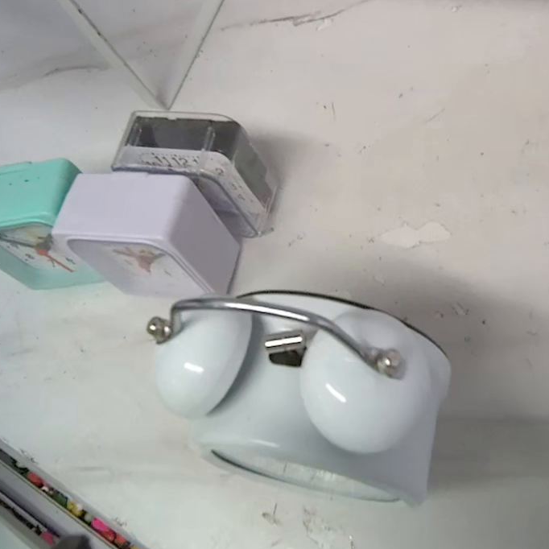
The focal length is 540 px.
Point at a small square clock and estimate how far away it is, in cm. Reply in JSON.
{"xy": [10, 200], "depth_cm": 24.9}
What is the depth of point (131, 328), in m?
0.282
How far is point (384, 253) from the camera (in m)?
0.263
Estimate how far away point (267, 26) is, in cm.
33.7
